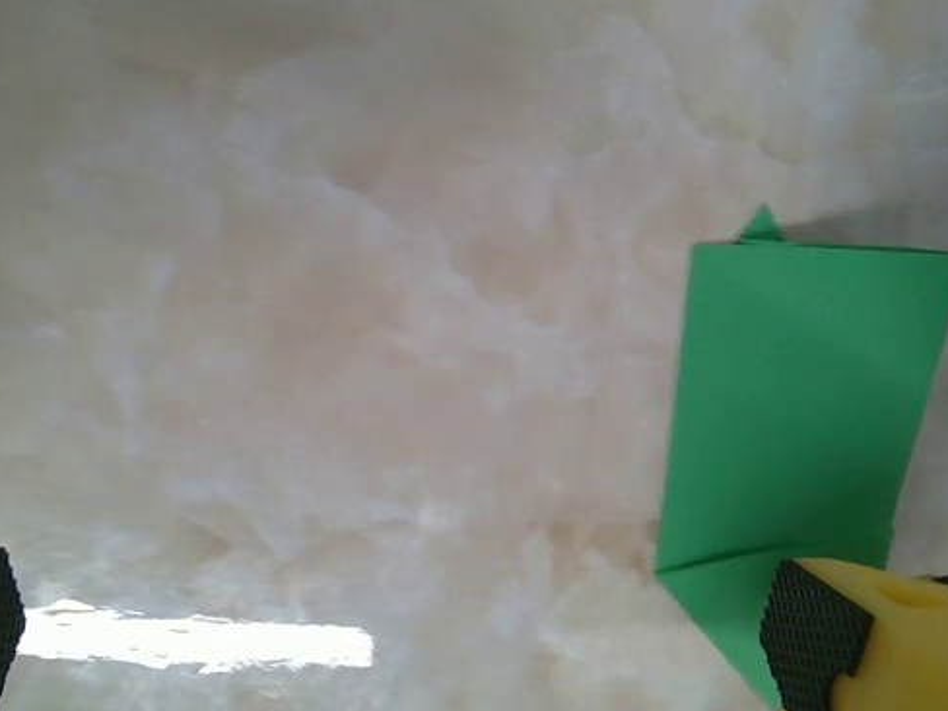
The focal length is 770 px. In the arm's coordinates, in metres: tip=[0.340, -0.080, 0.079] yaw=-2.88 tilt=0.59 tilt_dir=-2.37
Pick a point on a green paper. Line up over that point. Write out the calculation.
Green paper: at (811, 340)
Where the gripper would land: (222, 434)
Offset right in the picture ≈ 0.187 m
Offset up in the picture ≈ 0.000 m
Picture right, in the arm's axes = (cos(yaw), sin(yaw)) = (cos(-2.88), sin(-2.88)) = (-0.966, -0.259)
Picture up, in the arm's axes = (-sin(yaw), cos(yaw)) = (0.259, -0.966)
Move = offset right × picture right + offset up × picture up = 0.187 × (-0.966, -0.259) + 0.000 × (0.259, -0.966) = (-0.181, -0.048) m
Goal = tip + move = (0.340, -0.080) + (-0.181, -0.048) = (0.159, -0.128) m
Length of the move = √((-0.181)² + (-0.048)²) = 0.187 m
Lined up before moving (within 0.02 m)? 0.187 ≥ 0.02, so no
